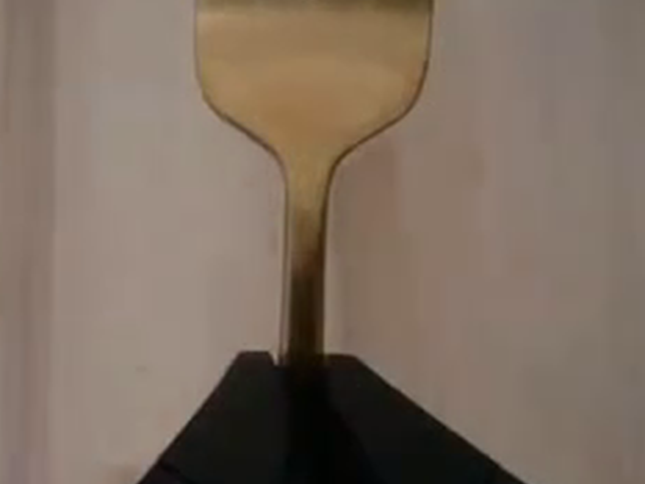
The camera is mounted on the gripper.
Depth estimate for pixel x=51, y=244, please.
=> Depth: 317 mm.
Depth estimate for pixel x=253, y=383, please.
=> Depth: 96 mm.
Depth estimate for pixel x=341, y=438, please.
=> Depth: 88 mm.
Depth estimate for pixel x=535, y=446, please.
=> Depth: 233 mm.
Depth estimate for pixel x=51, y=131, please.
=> Depth: 323 mm.
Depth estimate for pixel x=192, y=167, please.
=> Depth: 292 mm.
